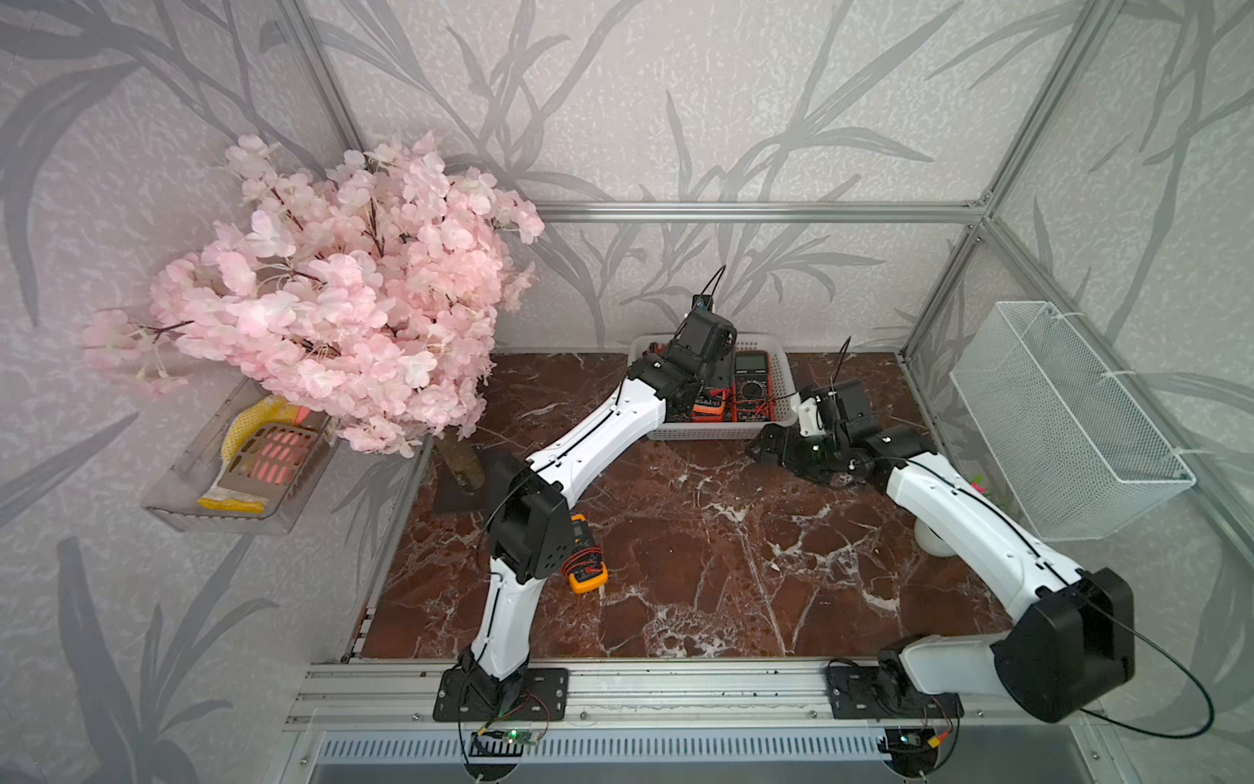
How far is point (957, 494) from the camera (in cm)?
51.0
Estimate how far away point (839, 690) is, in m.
0.75
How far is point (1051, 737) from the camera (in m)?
0.72
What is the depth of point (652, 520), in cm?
94.7
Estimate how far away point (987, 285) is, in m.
0.99
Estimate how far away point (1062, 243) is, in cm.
81.4
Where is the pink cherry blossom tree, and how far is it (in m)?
(369, 289), 0.466 m
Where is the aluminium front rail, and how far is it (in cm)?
(703, 691), 76.7 cm
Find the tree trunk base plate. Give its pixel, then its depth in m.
(466, 459), 0.906 m
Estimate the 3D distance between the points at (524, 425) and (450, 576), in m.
0.35
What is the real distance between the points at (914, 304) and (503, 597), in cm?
110.6
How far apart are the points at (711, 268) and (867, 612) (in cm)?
75.3
